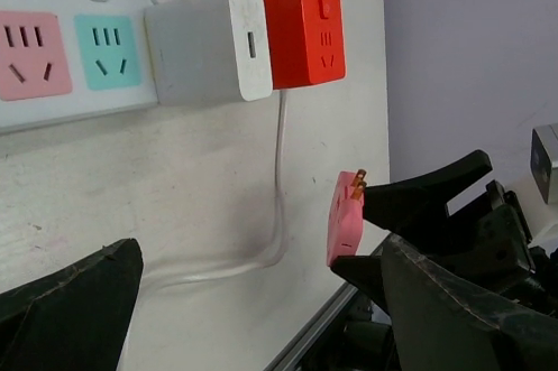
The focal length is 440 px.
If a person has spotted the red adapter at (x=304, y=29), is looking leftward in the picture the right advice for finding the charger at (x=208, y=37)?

yes

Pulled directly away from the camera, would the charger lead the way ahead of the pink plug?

no

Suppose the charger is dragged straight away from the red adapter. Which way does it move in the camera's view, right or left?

left

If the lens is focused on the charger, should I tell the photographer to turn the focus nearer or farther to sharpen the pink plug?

farther

